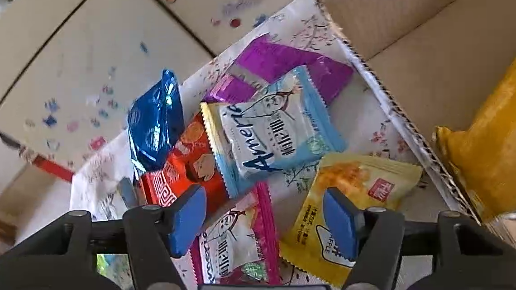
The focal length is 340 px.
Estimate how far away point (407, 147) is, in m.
0.201
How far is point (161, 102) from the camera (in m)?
0.297
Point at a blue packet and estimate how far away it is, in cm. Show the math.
Location: (283, 129)
Edge pixels: (213, 152), (324, 104)
Apparent span = √((324 - 213)² + (152 - 104)²) = 121 px
Physical span ≈ 8.6 cm
Distance from the camera = focal length · physical span / apparent span = 340 · 8.6 / 121 = 24.2 cm
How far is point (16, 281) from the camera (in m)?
0.048
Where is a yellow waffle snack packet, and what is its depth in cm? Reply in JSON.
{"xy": [504, 160], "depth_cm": 12.0}
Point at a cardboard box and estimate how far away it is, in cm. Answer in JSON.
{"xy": [426, 9], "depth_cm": 21.7}
